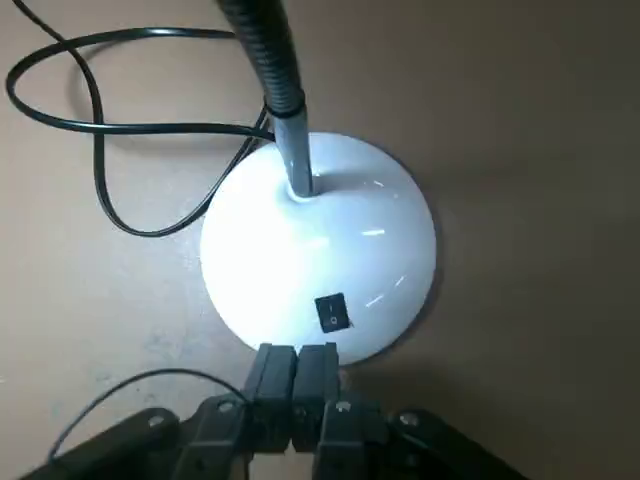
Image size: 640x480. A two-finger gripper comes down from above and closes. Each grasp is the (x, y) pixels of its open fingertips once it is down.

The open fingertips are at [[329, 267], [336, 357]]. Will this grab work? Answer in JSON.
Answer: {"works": false, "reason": "slips"}

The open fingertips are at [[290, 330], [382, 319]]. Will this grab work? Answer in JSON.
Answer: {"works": false, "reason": "slips"}

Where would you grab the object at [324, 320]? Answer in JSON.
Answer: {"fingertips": [[289, 318], [377, 305]]}

